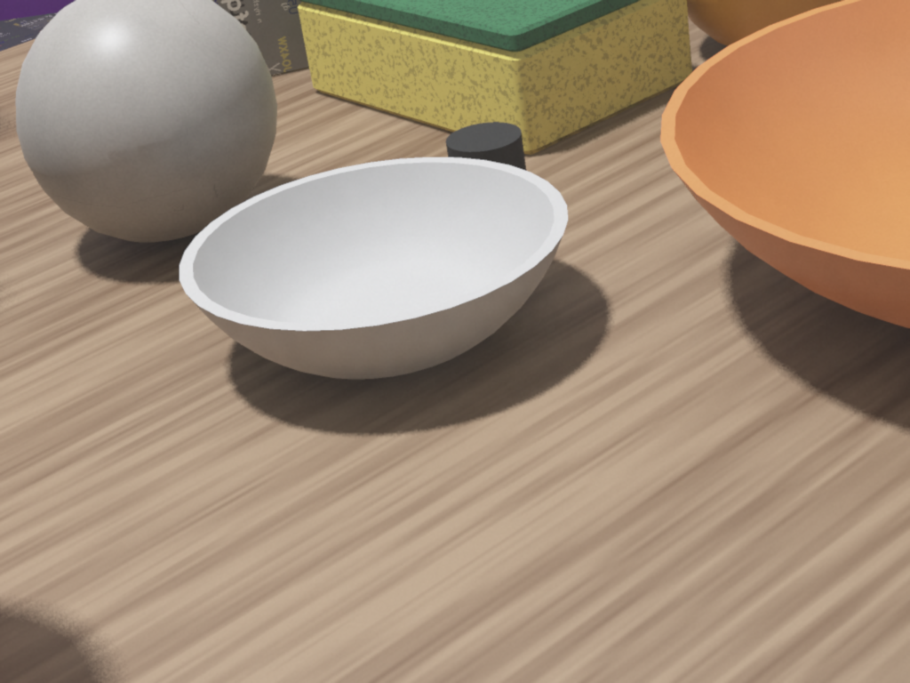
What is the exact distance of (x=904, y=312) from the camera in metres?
0.315

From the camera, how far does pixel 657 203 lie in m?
0.429

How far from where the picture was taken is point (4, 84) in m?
0.593

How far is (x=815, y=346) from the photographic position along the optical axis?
35.5 centimetres

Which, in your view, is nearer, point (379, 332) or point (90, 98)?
point (379, 332)

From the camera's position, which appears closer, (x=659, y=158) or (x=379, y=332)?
(x=379, y=332)

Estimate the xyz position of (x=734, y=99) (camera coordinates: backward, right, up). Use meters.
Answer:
(-0.403, 0.066, 0.057)

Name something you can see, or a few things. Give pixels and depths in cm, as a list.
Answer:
- ball [146, 115]: 41.0 cm

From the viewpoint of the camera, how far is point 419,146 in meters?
0.486

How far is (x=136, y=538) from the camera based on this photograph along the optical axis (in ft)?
1.075

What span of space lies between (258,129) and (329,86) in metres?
0.104

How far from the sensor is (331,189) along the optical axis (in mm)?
410

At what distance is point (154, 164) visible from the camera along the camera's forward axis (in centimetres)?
41.4

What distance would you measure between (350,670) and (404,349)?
0.271 feet

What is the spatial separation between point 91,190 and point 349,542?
145mm

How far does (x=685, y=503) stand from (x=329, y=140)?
0.732 feet

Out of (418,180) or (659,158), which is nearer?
(418,180)

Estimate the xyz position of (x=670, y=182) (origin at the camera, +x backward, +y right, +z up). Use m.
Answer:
(-0.439, 0.055, 0.041)
